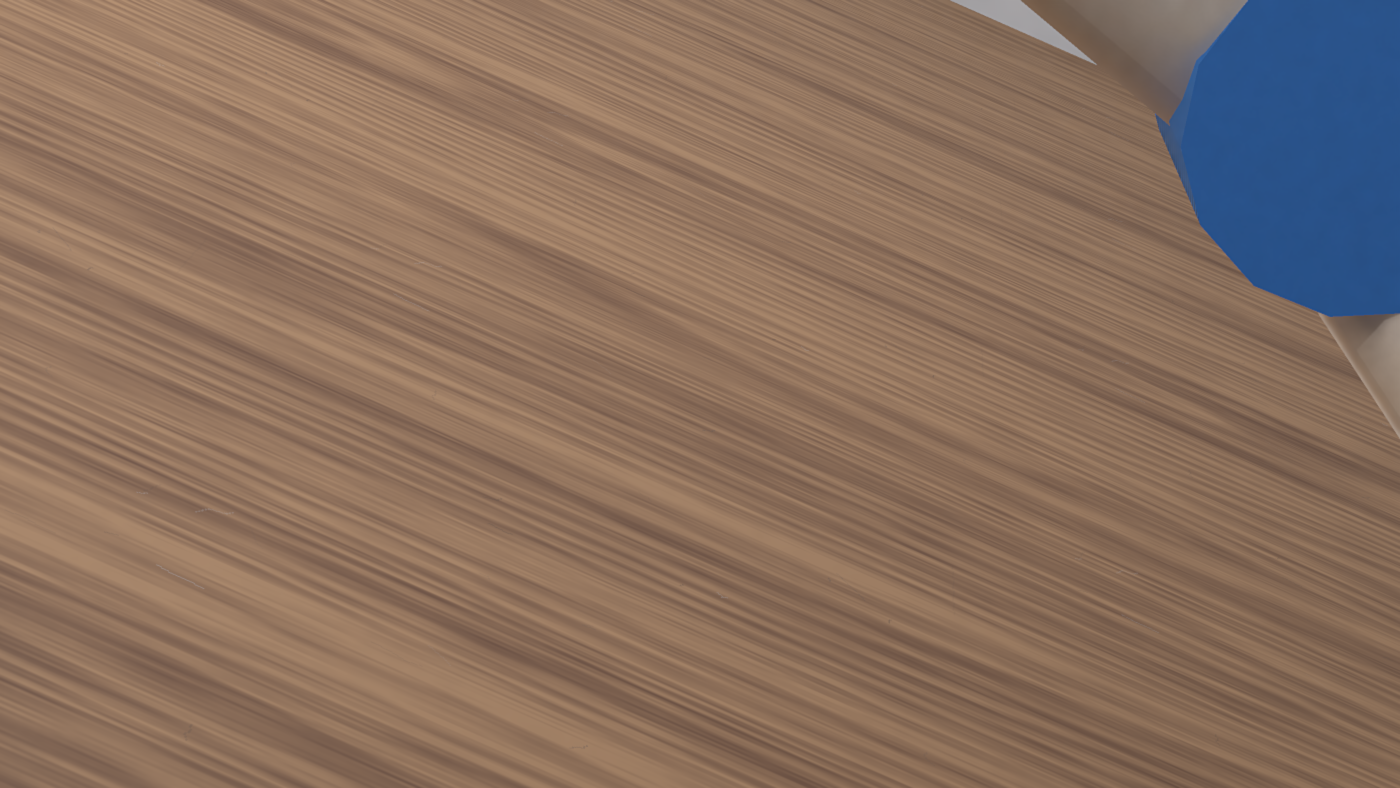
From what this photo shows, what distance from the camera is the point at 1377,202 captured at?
507 millimetres

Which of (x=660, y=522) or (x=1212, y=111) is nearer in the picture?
(x=1212, y=111)

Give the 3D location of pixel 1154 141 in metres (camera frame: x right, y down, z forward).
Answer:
(0.336, -0.186, 2.203)

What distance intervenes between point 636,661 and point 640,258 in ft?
1.47

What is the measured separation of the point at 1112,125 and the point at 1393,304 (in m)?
1.70

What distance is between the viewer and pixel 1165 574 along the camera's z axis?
1.30m

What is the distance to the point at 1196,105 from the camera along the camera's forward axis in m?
0.50

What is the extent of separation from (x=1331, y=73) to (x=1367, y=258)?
3.3cm

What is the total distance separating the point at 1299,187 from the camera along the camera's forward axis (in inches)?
19.93

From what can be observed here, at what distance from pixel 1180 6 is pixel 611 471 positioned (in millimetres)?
667

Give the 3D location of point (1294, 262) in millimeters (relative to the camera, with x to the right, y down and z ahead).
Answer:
(102, -23, 511)

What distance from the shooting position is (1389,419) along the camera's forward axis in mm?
532

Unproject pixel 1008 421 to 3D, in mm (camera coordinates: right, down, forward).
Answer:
(146, 13, 1415)

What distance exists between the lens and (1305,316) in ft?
6.15

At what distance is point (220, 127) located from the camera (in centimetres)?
134.0

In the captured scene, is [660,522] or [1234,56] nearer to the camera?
[1234,56]

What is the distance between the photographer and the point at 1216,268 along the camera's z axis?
1897 mm

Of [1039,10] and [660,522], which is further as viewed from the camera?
[660,522]

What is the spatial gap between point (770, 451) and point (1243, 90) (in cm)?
74.6

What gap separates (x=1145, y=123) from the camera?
88.76 inches

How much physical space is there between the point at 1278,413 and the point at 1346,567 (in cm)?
22.3
